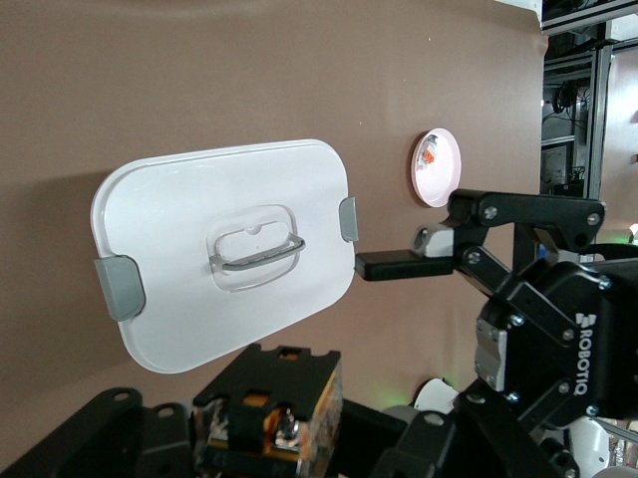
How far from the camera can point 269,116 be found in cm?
63.0

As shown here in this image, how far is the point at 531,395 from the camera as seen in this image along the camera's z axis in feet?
0.61

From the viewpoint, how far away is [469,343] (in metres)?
1.15

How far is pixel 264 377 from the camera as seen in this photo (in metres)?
0.10

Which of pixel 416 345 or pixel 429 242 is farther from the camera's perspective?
pixel 416 345

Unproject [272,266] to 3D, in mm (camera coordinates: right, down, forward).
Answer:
(-63, 29, 490)

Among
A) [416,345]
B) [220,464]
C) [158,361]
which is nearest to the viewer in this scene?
[220,464]

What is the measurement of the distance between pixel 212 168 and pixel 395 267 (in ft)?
0.96

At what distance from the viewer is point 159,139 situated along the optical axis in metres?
0.53

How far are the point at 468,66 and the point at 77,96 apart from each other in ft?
2.89

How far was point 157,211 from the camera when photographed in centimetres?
39.2

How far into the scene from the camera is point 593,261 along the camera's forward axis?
0.20 m

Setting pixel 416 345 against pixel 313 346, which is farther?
pixel 416 345

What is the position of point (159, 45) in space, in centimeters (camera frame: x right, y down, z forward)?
(-21.8, -26.5, 51.2)

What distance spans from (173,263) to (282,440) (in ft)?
1.17

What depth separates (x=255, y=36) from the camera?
0.60 m

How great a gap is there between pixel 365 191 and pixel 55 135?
52.8 centimetres

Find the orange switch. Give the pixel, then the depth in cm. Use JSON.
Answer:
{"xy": [270, 412], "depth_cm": 9.1}
